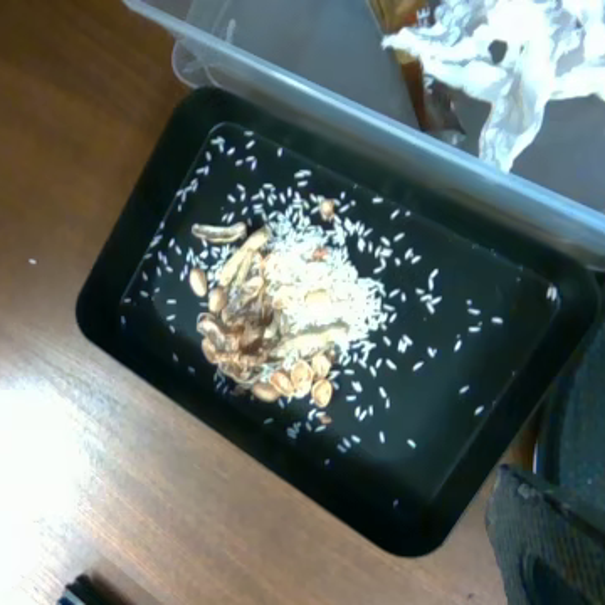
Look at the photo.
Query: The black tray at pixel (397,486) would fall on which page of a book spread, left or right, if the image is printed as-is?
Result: right
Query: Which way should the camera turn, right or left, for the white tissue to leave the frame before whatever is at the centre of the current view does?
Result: left
